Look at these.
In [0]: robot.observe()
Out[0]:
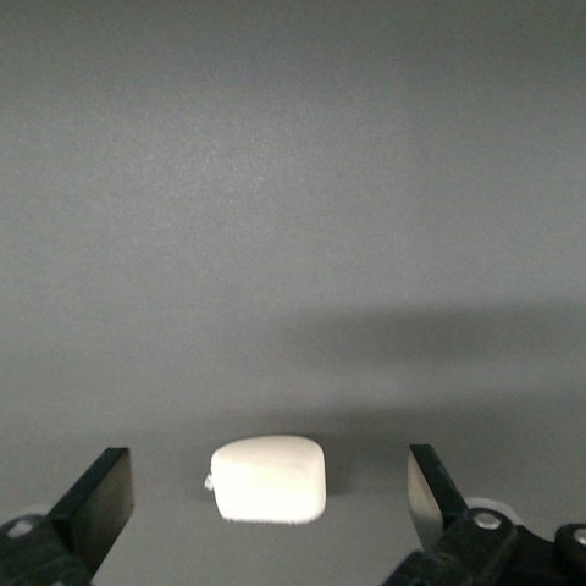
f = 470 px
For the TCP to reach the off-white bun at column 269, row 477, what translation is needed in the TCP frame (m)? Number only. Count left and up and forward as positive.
0.008, -0.046, 0.093
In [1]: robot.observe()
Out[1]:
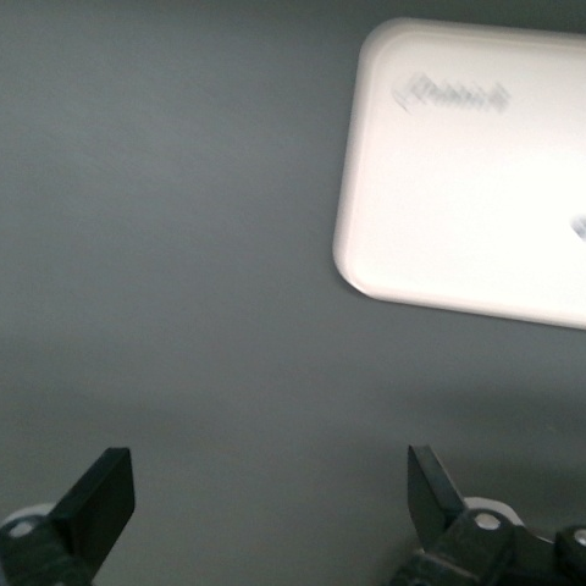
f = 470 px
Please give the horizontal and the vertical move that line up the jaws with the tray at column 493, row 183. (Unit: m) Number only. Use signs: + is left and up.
-0.170, 0.137
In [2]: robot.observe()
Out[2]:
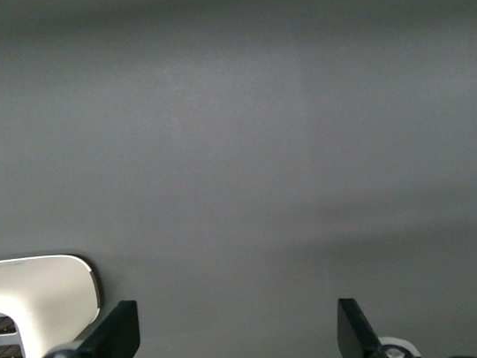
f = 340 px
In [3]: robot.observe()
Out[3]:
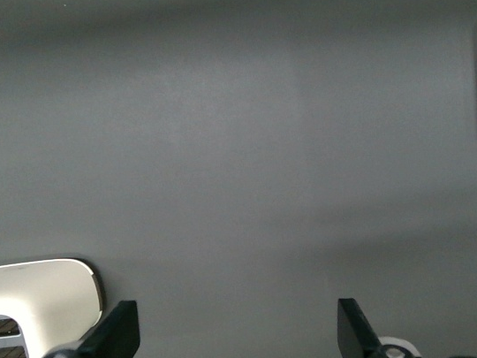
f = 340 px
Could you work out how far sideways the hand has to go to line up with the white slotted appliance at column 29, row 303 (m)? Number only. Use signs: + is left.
0.303
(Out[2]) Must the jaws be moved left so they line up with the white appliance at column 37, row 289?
yes
